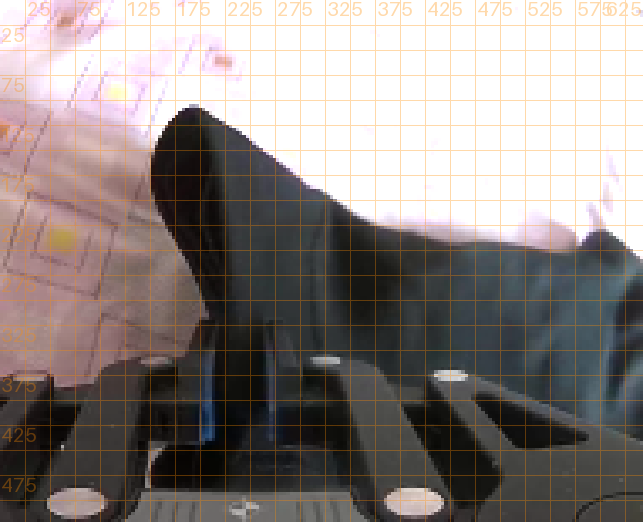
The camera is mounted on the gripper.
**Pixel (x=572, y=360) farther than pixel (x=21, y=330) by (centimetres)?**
It's 10.7 centimetres deeper.

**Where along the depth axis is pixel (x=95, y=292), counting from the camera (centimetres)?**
Looks like 19.8 centimetres.

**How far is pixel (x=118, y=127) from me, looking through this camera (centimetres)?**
The camera is 22.8 centimetres from pixel (x=118, y=127).

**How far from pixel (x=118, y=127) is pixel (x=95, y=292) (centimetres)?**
My estimate is 7.6 centimetres.

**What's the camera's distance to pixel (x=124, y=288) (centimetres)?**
Depth: 20.4 centimetres.

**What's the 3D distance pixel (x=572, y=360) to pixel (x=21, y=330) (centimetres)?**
The distance is about 26.6 centimetres.

